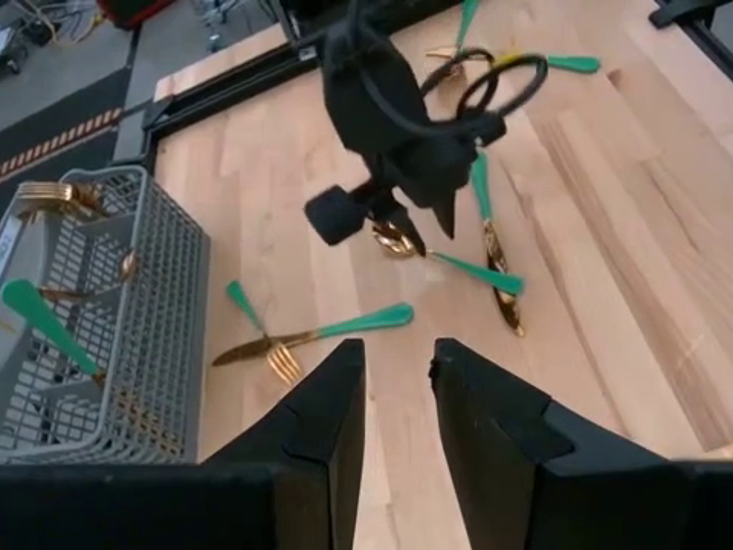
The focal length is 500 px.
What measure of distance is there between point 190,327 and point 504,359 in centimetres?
33.7

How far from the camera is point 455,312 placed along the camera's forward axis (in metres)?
0.471

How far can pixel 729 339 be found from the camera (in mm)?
378

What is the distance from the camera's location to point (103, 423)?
0.399 m

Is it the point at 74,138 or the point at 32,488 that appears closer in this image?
the point at 32,488

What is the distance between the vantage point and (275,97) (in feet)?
2.474

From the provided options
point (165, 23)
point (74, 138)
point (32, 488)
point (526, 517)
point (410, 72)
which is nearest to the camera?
point (32, 488)

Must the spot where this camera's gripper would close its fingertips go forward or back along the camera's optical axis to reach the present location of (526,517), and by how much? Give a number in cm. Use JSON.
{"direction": "back", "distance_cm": 4.4}

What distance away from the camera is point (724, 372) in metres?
0.368

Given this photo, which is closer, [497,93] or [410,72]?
[410,72]

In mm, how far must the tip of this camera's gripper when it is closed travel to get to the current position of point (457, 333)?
359

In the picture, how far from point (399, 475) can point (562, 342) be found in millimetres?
177

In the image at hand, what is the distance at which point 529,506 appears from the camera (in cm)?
6.4

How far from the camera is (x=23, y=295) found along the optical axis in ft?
1.147

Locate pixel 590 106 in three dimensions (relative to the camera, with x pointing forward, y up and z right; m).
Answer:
(0.537, 0.182, 0.241)

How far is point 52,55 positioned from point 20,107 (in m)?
0.534

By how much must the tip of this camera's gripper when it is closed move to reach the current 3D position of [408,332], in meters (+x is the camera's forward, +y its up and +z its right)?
(0.368, -0.035, 0.032)

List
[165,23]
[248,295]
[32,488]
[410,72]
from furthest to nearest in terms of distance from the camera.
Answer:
[165,23]
[248,295]
[410,72]
[32,488]

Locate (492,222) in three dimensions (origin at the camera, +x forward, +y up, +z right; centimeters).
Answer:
(50.6, 5.3, 12.8)

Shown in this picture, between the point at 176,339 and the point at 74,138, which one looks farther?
the point at 74,138

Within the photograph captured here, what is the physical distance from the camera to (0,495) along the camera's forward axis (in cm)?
3.5

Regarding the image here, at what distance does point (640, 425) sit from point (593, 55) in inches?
16.51

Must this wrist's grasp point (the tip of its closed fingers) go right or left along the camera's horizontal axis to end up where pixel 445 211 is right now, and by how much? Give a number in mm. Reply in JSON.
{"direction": "right", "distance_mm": 62}

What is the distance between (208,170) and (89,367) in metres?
0.395

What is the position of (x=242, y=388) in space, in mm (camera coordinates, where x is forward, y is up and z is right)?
(512, -119, -130)

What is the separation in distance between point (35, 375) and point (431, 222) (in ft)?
1.341

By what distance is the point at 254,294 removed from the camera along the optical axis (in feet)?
1.872
